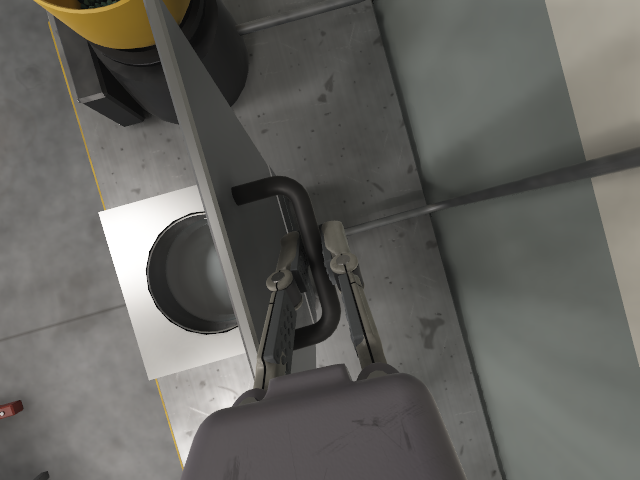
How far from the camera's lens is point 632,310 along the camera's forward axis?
0.232 meters

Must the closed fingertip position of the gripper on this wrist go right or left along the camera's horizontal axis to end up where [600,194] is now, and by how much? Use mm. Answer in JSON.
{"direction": "right", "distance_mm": 266}

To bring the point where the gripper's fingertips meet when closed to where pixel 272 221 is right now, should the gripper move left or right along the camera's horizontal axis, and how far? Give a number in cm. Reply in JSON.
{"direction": "left", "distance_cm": 4.2}

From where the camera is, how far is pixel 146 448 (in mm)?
1390

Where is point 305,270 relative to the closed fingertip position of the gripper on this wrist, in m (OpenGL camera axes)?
(-0.005, -0.008, 0.005)

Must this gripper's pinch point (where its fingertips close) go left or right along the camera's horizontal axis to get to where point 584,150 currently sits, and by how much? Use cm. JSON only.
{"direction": "right", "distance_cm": 25.4}

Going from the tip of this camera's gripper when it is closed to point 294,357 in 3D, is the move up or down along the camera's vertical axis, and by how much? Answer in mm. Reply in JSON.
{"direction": "down", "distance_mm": 69}

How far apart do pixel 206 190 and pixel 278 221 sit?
0.180m

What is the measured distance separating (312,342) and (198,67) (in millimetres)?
152

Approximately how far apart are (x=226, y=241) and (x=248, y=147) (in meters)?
0.143

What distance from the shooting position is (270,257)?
17.3 centimetres

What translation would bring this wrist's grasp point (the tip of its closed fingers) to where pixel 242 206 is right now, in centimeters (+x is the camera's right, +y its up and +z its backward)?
(-4.0, 2.6, -0.6)

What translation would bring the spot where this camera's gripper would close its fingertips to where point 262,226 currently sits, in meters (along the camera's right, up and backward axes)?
(-0.038, 0.017, -0.047)

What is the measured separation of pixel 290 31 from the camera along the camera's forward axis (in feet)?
1.688

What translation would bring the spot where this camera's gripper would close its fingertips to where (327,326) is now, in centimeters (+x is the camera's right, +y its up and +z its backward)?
(0.7, -3.6, 0.5)

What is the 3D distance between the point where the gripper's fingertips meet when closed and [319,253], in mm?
6

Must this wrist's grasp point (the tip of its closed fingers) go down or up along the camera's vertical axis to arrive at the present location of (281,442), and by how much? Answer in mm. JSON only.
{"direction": "down", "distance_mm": 32}

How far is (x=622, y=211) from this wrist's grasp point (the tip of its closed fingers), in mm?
287

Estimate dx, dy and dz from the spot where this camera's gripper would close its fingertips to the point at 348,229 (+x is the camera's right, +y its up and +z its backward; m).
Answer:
(0.058, 0.028, -0.348)

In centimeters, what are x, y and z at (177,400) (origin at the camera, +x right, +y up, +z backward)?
(-30.4, -34.2, -52.5)
